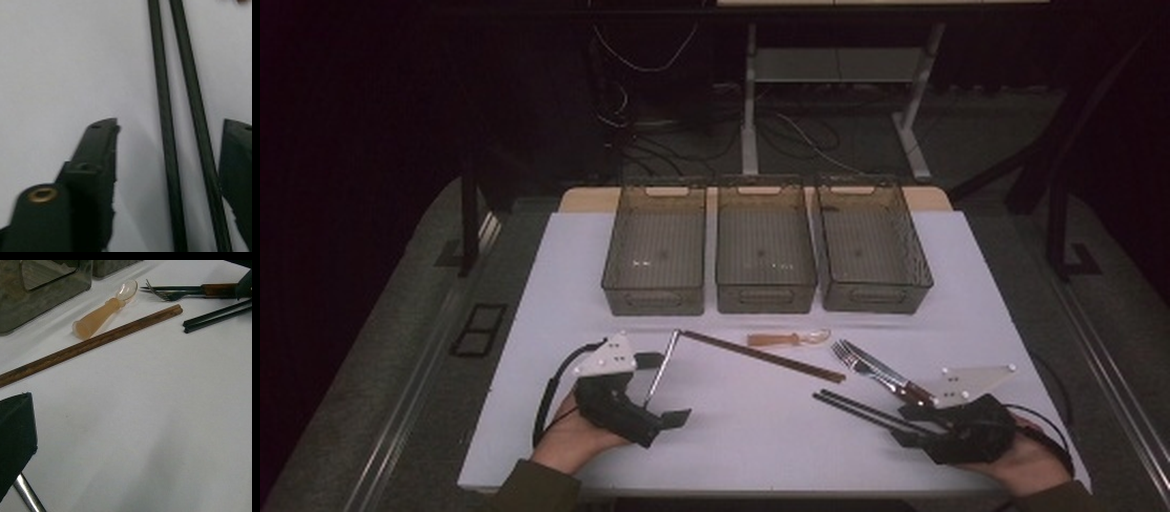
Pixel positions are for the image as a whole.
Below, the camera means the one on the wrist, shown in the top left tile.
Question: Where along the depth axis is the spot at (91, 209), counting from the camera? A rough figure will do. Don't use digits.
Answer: three inches

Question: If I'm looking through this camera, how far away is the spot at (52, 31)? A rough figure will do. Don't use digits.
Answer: six inches

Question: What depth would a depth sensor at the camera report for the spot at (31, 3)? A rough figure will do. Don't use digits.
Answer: six inches

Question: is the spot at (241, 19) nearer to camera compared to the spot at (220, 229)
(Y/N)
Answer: N

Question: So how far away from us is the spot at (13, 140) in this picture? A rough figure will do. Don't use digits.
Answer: five inches

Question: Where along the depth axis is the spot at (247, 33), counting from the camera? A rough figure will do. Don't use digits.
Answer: six inches

